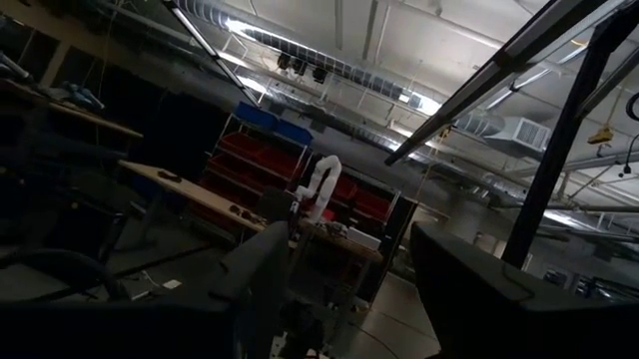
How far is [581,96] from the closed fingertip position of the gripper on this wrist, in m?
0.87

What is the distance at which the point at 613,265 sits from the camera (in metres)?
4.33

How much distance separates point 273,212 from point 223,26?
238.9 cm

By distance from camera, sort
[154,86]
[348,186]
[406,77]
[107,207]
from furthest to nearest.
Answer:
[154,86], [348,186], [406,77], [107,207]

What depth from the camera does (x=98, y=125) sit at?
133.58 inches

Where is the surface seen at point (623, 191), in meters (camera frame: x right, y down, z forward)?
(3.544, 0.113, 3.755)

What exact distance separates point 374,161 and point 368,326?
2.28 m

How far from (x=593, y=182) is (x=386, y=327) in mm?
3036

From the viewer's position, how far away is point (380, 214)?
3.94 m

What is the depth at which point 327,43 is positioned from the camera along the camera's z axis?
3.74 m

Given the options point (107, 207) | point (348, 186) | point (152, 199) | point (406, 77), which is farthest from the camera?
point (348, 186)

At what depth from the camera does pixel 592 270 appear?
4.35 metres

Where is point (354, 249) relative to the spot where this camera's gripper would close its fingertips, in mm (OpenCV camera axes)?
(257, 521, 2480)

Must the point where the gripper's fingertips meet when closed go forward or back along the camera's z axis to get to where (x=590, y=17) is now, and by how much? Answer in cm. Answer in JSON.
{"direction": "forward", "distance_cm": 115.5}

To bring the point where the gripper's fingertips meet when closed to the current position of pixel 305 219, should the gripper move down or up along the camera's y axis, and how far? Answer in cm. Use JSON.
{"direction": "down", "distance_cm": 29.5}

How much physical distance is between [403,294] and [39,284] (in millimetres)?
4368

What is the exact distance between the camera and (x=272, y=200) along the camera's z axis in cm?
320.7

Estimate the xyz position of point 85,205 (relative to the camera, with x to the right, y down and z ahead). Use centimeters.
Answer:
(-164.3, 16.4, 222.7)

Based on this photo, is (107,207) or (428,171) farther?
(428,171)

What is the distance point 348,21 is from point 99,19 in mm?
3672

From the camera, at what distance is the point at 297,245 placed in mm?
2763

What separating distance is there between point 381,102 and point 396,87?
679 mm

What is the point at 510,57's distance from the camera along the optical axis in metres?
1.68

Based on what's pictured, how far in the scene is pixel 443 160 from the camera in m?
4.55

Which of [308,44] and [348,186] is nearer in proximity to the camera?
[308,44]

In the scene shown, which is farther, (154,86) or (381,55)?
(154,86)

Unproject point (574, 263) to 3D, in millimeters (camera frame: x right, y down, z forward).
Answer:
(3485, 1122, 4405)
